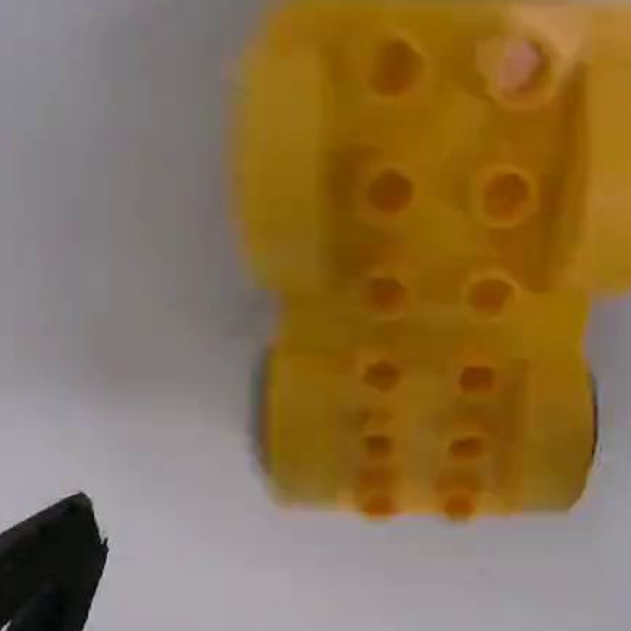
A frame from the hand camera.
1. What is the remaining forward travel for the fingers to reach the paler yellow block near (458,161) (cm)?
1.2 cm.
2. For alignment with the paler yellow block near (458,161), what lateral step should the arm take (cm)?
1.2 cm to the right.
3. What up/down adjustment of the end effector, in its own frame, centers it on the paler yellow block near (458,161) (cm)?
5.7 cm up.
